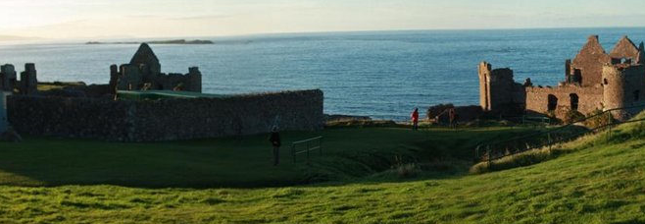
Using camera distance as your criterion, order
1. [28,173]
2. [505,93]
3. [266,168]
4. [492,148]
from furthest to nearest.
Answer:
[505,93], [492,148], [266,168], [28,173]

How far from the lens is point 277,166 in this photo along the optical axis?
2639cm

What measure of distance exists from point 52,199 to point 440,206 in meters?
8.81

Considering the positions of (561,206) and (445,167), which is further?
(445,167)

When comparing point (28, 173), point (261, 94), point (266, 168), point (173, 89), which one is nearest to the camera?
point (28, 173)

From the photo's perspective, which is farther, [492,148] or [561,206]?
[492,148]

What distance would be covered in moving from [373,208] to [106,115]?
66.5 ft

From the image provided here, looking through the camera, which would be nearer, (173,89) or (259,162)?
(259,162)

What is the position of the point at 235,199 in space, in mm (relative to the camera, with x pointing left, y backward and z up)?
(2162, -18846, -2153)

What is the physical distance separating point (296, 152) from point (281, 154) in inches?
27.6

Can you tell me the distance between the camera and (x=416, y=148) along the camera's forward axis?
33087 mm

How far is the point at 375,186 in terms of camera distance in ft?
68.5

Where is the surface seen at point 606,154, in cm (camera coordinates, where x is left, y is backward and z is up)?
(-745, -2176, -111)

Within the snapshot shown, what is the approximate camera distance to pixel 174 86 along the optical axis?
166 feet

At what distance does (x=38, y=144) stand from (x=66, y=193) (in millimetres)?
11101

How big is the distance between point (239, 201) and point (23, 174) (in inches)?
291

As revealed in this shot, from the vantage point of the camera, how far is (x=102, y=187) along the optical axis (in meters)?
20.1

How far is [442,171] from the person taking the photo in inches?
1027

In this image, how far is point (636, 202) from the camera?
14.1m

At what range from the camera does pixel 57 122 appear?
35.0 m

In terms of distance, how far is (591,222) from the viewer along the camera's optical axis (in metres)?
13.0

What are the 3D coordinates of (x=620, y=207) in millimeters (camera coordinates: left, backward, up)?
(-4964, -13860, -1597)

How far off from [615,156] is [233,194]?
9.69 meters
